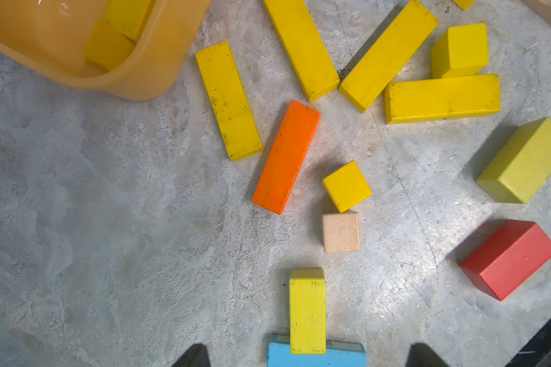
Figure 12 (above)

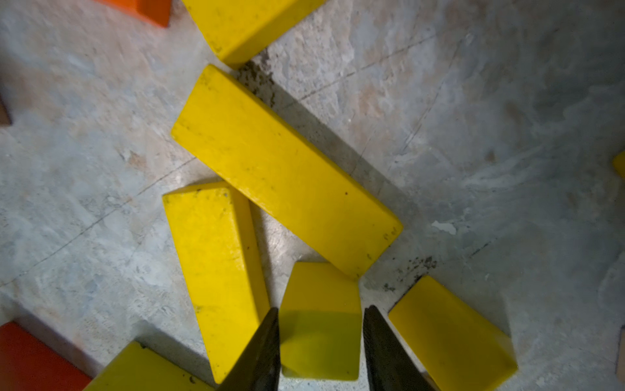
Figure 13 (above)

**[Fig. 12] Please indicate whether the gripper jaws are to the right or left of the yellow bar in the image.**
left

